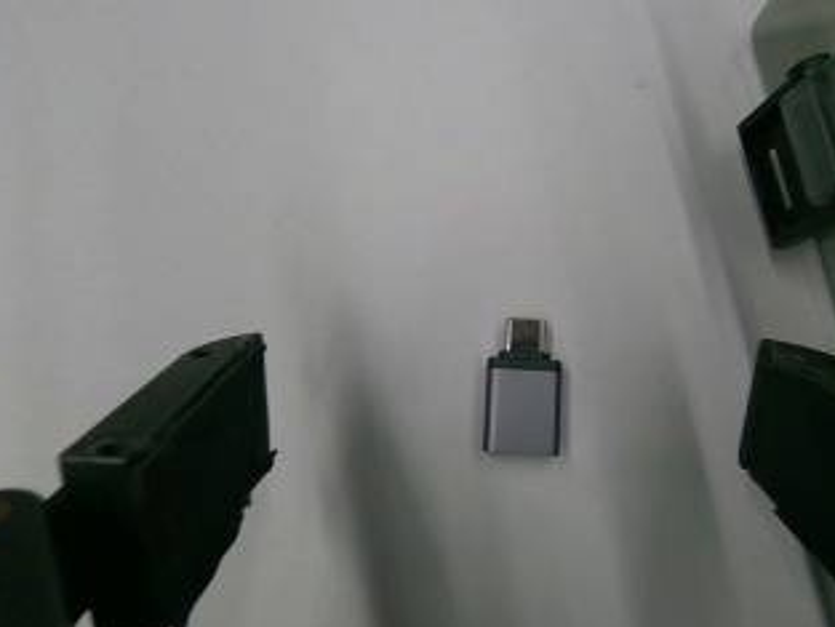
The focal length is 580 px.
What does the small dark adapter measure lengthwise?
about 1.0 inches
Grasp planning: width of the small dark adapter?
about 0.5 inches
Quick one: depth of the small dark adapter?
about 4.4 inches
